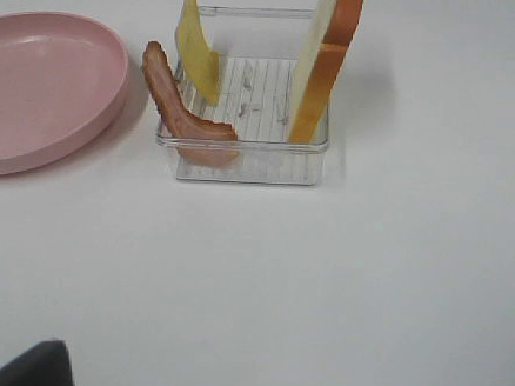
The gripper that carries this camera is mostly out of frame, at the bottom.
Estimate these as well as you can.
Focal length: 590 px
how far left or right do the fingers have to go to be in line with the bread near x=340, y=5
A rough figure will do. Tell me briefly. Roughly 0.04 metres right for the bread near x=340, y=5.
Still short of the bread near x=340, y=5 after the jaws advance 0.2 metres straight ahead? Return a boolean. true
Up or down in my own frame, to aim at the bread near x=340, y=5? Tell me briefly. Up, in the camera frame.
